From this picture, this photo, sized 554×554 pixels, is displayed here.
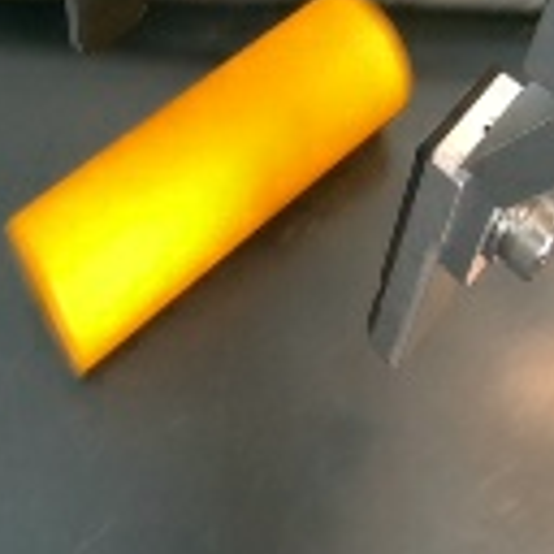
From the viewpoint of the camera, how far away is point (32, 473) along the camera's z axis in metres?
0.142

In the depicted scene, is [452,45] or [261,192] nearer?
[261,192]

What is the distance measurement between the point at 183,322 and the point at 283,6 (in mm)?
83

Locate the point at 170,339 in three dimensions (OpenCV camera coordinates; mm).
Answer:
(-25, 11, 160)

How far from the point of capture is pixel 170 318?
16.2cm

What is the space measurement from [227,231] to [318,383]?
0.033 metres

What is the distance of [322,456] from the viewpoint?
0.490 feet

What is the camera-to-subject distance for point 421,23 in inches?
8.40

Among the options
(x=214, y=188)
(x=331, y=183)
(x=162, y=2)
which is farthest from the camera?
(x=162, y=2)

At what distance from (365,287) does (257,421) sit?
0.038 metres

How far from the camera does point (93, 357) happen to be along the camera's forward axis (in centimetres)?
14.4

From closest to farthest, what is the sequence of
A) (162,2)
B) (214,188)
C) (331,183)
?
(214,188)
(331,183)
(162,2)

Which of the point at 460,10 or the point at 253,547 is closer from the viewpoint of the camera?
the point at 253,547

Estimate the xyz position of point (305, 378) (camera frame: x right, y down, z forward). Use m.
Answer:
(0.006, 0.017, 0.157)

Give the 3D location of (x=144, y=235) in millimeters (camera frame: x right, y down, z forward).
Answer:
(-29, -7, 146)

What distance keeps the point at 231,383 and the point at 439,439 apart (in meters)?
0.046

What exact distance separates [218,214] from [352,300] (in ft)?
0.122

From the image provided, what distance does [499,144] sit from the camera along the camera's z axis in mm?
101

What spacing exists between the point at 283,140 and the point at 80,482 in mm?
75

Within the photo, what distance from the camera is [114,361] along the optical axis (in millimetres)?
156

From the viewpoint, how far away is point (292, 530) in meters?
0.142

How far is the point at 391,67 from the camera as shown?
17.6 centimetres

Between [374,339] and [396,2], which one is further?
[396,2]
